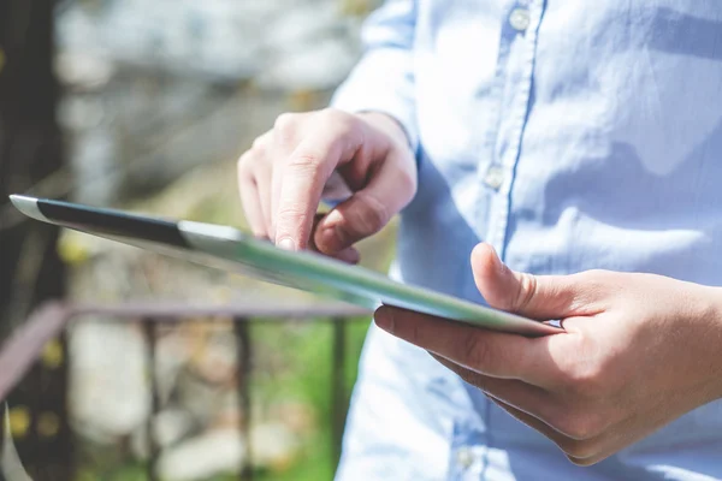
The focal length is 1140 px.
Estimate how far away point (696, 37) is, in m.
0.648
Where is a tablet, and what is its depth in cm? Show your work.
Position in the image: (270, 262)
Edge pixels: (15, 200), (558, 330)
Span in the image = √((558 − 15)² + (330 − 200)²) = 558 px
Actual span ≈ 23.0 cm
Depth = focal length × actual span / span in the image = 1140 × 23.0 / 558 = 47.0 cm
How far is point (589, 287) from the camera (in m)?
0.591
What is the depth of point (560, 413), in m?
0.584
